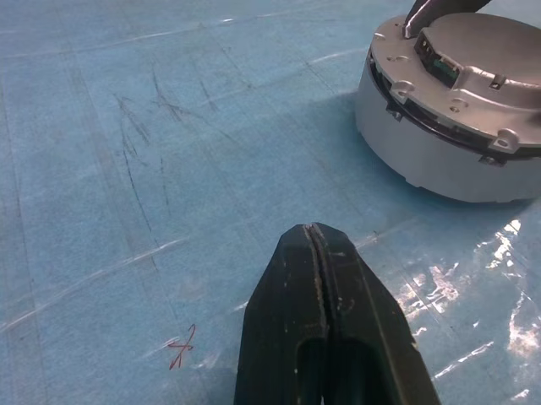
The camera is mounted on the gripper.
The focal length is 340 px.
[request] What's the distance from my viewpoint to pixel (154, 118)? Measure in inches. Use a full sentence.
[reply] Seen from the camera, pixel (154, 118) lies at a depth of 6.3 in.
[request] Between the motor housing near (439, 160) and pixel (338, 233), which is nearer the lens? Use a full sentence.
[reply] In the depth comparison of pixel (338, 233) and the motor housing near (439, 160), the closer one is pixel (338, 233).
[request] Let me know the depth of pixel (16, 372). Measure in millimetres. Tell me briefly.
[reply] Along the camera's viewing axis, pixel (16, 372) is 98 mm out.
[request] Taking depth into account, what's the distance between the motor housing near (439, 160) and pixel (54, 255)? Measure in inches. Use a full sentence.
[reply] The Euclidean distance from the motor housing near (439, 160) to pixel (54, 255) measures 5.6 in.
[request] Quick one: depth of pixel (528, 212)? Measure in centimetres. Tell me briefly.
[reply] The depth of pixel (528, 212) is 13.9 cm.
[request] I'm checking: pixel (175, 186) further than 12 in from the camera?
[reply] No
